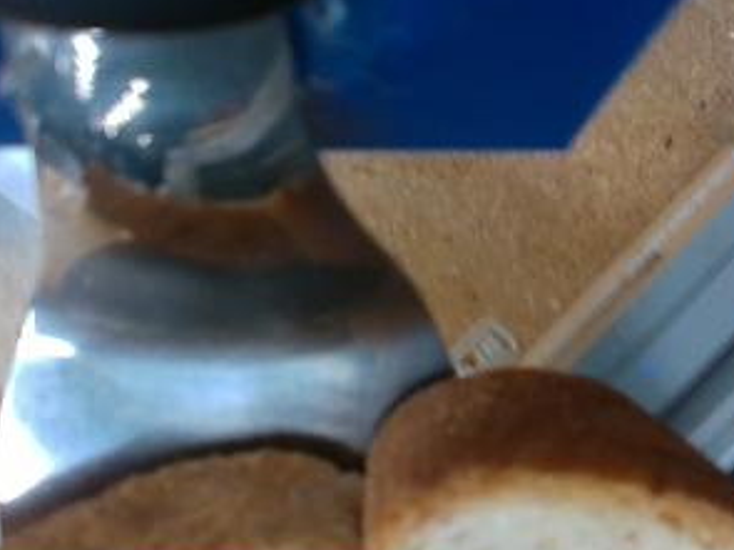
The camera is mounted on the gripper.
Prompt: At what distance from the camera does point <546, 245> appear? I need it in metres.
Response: Its depth is about 0.240 m.

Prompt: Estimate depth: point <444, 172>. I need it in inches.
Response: That's 9.2 in.

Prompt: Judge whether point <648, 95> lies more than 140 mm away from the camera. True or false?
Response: true

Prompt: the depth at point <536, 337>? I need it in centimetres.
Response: Approximately 24.6 cm.

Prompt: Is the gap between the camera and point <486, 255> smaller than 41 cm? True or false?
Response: true

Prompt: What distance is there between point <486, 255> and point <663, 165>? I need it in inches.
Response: roughly 2.4 in

